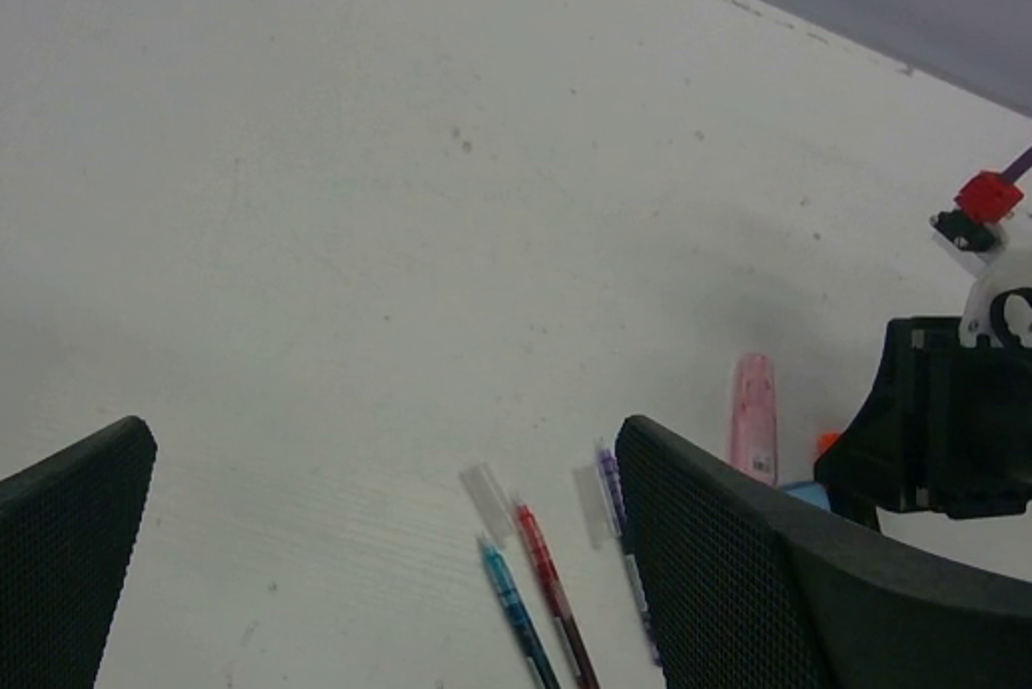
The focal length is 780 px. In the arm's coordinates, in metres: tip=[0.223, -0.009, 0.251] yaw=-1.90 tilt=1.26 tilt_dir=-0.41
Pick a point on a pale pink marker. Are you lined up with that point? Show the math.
Pale pink marker: pixel (753, 432)
Where the gripper would land if lowered straight down: (264, 598)
Offset right in the picture ≈ 0.279 m
Offset up in the picture ≈ 0.101 m
Picture right, in the arm's axes = (cos(yaw), sin(yaw)) = (cos(-1.90), sin(-1.90)) = (-0.323, -0.946)
Picture up, in the arm's axes = (-sin(yaw), cos(yaw)) = (0.946, -0.323)
Move = offset right * picture right + offset up * picture up = 0.279 * (-0.323, -0.946) + 0.101 * (0.946, -0.323) = (0.005, -0.297) m
Goal = tip + move = (0.223, -0.009) + (0.005, -0.297) = (0.228, -0.306) m
Length of the move = sqrt(0.005^2 + (-0.297)^2) = 0.297 m
Lined up (within 0.02 m)? 0.297 >= 0.02, so no
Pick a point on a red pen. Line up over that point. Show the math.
Red pen: pixel (535, 546)
Where the gripper would land if lowered straight down: (264, 598)
Offset right in the picture ≈ 0.136 m
Offset up in the picture ≈ 0.029 m
Picture right, in the arm's axes = (cos(yaw), sin(yaw)) = (cos(-1.90), sin(-1.90)) = (-0.323, -0.946)
Picture up, in the arm's axes = (-sin(yaw), cos(yaw)) = (0.946, -0.323)
Move = offset right * picture right + offset up * picture up = 0.136 * (-0.323, -0.946) + 0.029 * (0.946, -0.323) = (-0.016, -0.138) m
Goal = tip + move = (0.223, -0.009) + (-0.016, -0.138) = (0.207, -0.147) m
Length of the move = sqrt((-0.016)^2 + (-0.138)^2) = 0.139 m
Lined up already (within 0.02 m)? 0.139 >= 0.02, so no
